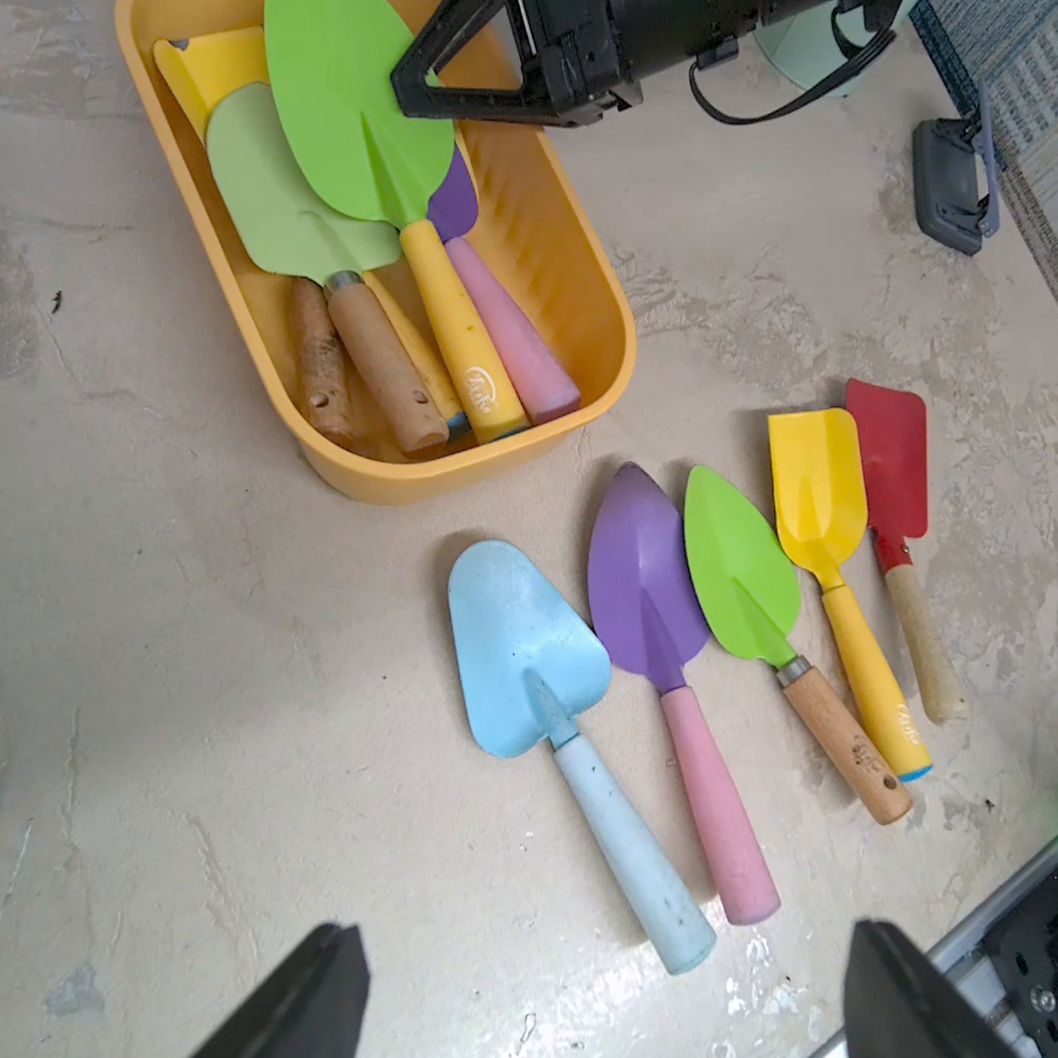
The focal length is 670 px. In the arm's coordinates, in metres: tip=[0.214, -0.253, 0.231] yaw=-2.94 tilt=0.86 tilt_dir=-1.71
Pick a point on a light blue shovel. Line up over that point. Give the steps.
Light blue shovel: at (528, 660)
Where the gripper would land: (429, 865)
Gap right in the picture ≈ 0.035 m
Gap up in the picture ≈ 0.083 m
Picture right, in the arm's axes = (cos(yaw), sin(yaw)) = (cos(-2.94), sin(-2.94)) = (-0.980, -0.200)
Picture up, in the arm's axes = (-sin(yaw), cos(yaw)) = (0.200, -0.980)
Move = gap right · picture right + gap up · picture up = 0.035 · (-0.980, -0.200) + 0.083 · (0.200, -0.980) = (-0.018, -0.088) m
New position = tip + move = (0.214, -0.253) + (-0.018, -0.088) = (0.196, -0.341) m
Length of the move = √((-0.018)² + (-0.088)²) = 0.090 m
Lined up to begin with (within 0.02 m)? 0.090 ≥ 0.02, so no
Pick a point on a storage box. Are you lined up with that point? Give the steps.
Storage box: at (473, 467)
Where the gripper would land: (429, 865)
Gap right in the picture ≈ -0.002 m
Gap up in the picture ≈ 0.147 m
Picture right, in the arm's axes = (cos(yaw), sin(yaw)) = (cos(-2.94), sin(-2.94)) = (-0.980, -0.200)
Picture up, in the arm's axes = (-sin(yaw), cos(yaw)) = (0.200, -0.980)
Move = gap right · picture right + gap up · picture up = -0.002 · (-0.980, -0.200) + 0.147 · (0.200, -0.980) = (0.031, -0.144) m
New position = tip + move = (0.214, -0.253) + (0.031, -0.144) = (0.245, -0.397) m
Length of the move = √(0.031² + (-0.144)²) = 0.147 m
Lined up (within 0.02 m)? 0.147 ≥ 0.02, so no
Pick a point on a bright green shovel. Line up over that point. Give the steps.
Bright green shovel: at (349, 109)
Where the gripper would land: (429, 865)
Gap right in the picture ≈ -0.067 m
Gap up in the picture ≈ 0.291 m
Picture right, in the arm's axes = (cos(yaw), sin(yaw)) = (cos(-2.94), sin(-2.94)) = (-0.980, -0.200)
Picture up, in the arm's axes = (-sin(yaw), cos(yaw)) = (0.200, -0.980)
Move = gap right · picture right + gap up · picture up = -0.067 · (-0.980, -0.200) + 0.291 · (0.200, -0.980) = (0.124, -0.272) m
New position = tip + move = (0.214, -0.253) + (0.124, -0.272) = (0.338, -0.525) m
Length of the move = √(0.124² + (-0.272)²) = 0.299 m
Lined up to begin with (within 0.02 m)? 0.299 ≥ 0.02, so no
